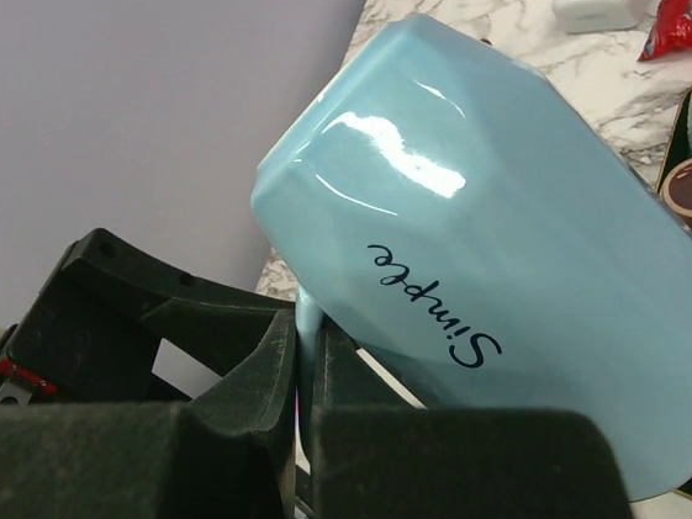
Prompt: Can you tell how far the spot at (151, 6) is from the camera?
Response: Around 0.589 m

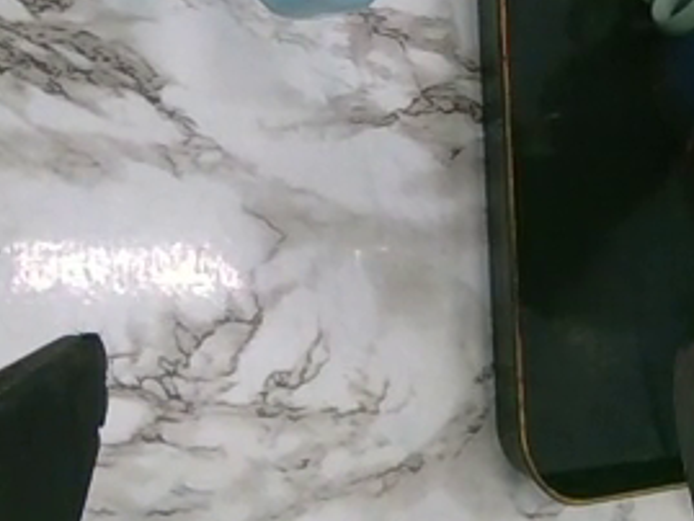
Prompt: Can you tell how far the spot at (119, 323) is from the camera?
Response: Around 0.309 m

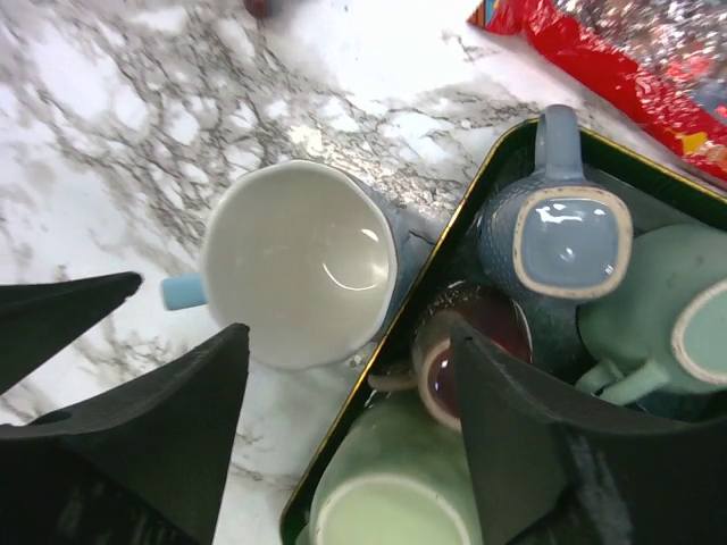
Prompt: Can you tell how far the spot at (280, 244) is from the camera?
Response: Around 0.196 m

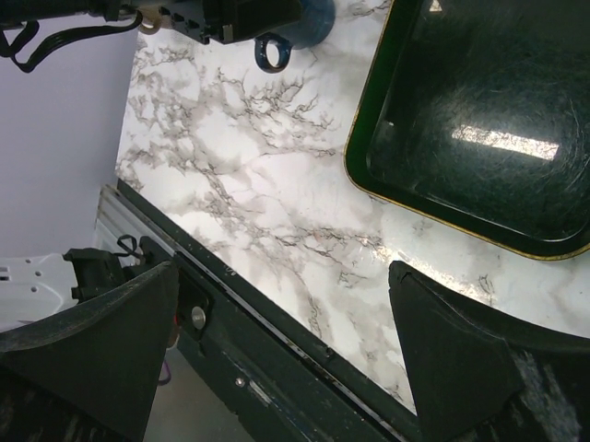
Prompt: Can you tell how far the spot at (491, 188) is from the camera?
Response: Around 0.248 m

